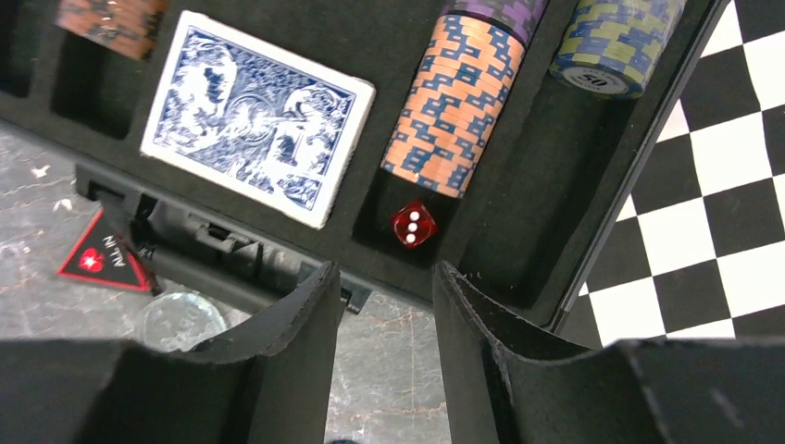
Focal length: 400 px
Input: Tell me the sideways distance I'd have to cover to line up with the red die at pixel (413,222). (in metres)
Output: Right by 0.012 m
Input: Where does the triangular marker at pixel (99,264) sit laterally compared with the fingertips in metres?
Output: Left by 0.178 m
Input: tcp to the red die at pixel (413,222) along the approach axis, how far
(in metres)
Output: 0.037 m
